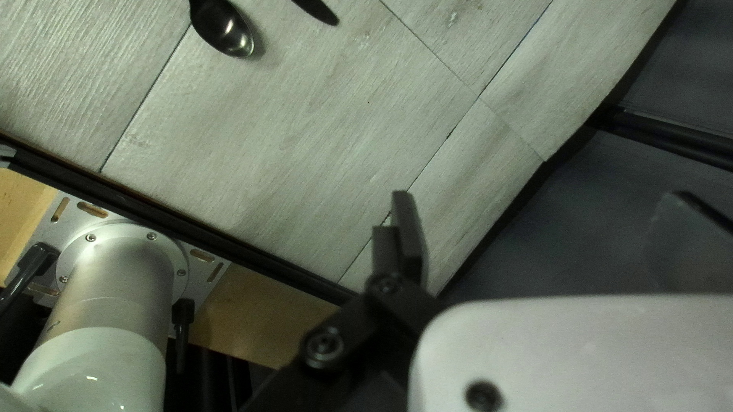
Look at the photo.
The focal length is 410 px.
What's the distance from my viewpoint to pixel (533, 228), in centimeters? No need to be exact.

Somewhere near 66 cm.

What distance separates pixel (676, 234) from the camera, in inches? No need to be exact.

Pixel (676, 234) sits about 5 in away.

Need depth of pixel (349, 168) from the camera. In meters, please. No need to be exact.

Around 0.50 m.

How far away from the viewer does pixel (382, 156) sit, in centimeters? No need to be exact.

Estimated at 50 cm.

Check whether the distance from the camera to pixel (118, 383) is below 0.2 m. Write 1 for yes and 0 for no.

0

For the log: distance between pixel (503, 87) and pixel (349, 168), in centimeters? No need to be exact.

I'd say 22 cm.

